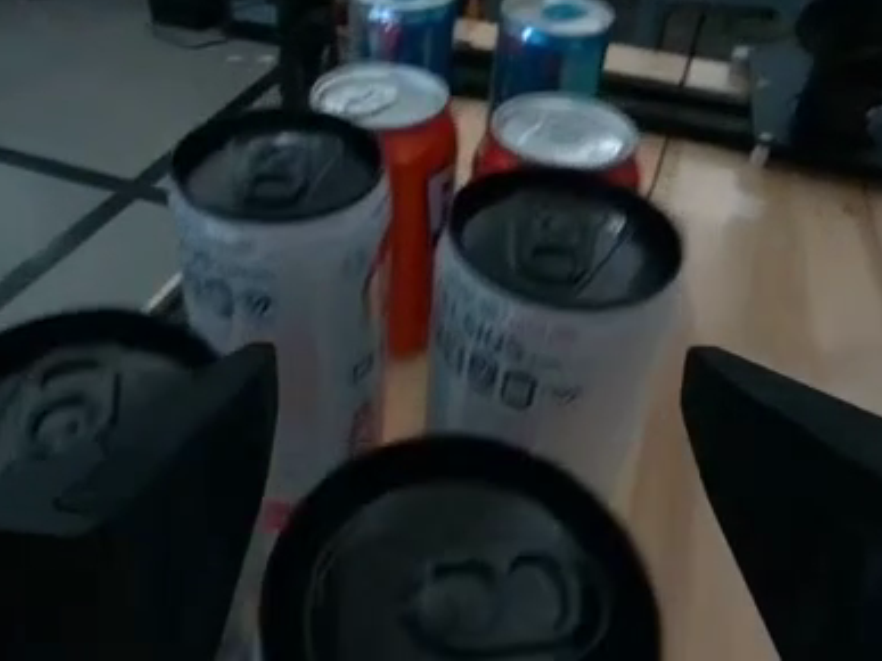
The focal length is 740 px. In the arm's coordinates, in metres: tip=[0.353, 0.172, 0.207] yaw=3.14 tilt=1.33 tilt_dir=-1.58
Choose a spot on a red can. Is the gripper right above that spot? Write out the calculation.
Red can: at (554, 128)
Spot straight below the gripper: (493, 445)
Offset right in the image ≈ 0.037 m
Offset up in the image ≈ 0.174 m
Image right, in the arm's axes = (cos(yaw), sin(yaw)) = (cos(3.14), sin(3.14)) = (-1.000, 0.002)
Image up, in the arm's axes = (-sin(yaw), cos(yaw)) = (-0.002, -1.000)
Move = offset right × image right + offset up × image up = 0.037 × (-1.000, 0.002) + 0.174 × (-0.002, -1.000) = (-0.037, -0.174) m
Goal = tip + move = (0.353, 0.172) + (-0.037, -0.174) = (0.316, -0.002) m
Distance to move = √((-0.037)² + (-0.174)²) = 0.178 m
Lined up (within 0.02 m)? 0.178 ≥ 0.02, so no
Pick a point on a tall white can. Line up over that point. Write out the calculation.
Tall white can: at (281, 194)
Spot straight below the gripper: (493, 445)
Offset right in the image ≈ -0.045 m
Offset up in the image ≈ 0.073 m
Image right, in the arm's axes = (cos(yaw), sin(yaw)) = (cos(3.14), sin(3.14)) = (-1.000, 0.002)
Image up, in the arm's axes = (-sin(yaw), cos(yaw)) = (-0.002, -1.000)
Move = offset right × image right + offset up × image up = -0.045 × (-1.000, 0.002) + 0.073 × (-0.002, -1.000) = (0.045, -0.073) m
Goal = tip + move = (0.353, 0.172) + (0.045, -0.073) = (0.398, 0.099) m
Distance to move = √(0.045² + (-0.073)²) = 0.086 m
Lined up already (within 0.02 m)? 0.086 ≥ 0.02, so no
